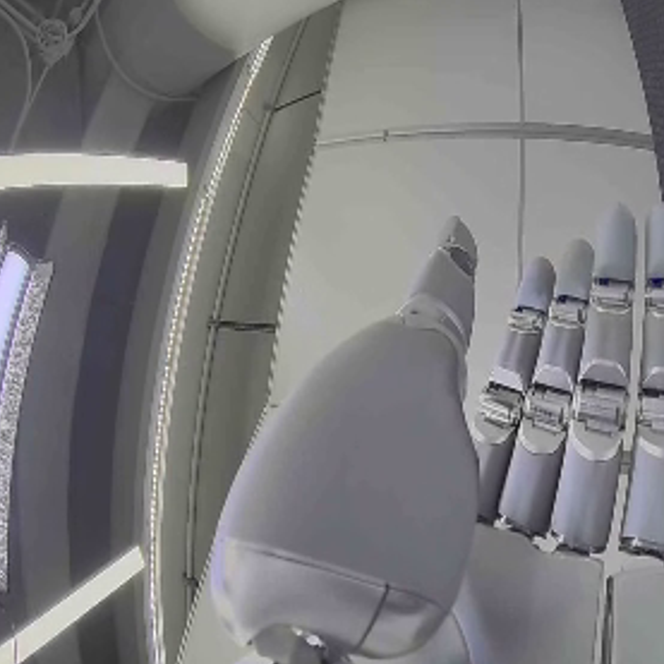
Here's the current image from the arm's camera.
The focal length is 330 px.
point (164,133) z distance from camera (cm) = 160.4
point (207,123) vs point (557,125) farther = point (207,123)
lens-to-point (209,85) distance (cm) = 136.6
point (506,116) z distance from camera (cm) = 76.4
